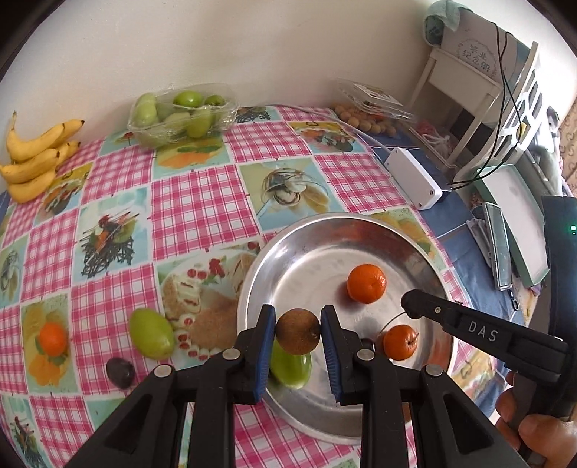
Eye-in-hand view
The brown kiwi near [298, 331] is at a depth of 10.4 centimeters.
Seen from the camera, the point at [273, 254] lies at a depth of 20.6 centimeters.
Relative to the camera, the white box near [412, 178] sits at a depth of 32.8 centimeters.
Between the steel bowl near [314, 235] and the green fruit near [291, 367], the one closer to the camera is the green fruit.
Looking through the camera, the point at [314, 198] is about 29.5 centimeters away.
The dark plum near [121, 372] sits 12.4 centimeters from the camera.
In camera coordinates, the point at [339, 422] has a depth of 13.9 centimeters.
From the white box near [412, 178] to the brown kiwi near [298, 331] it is 33.2 centimeters.
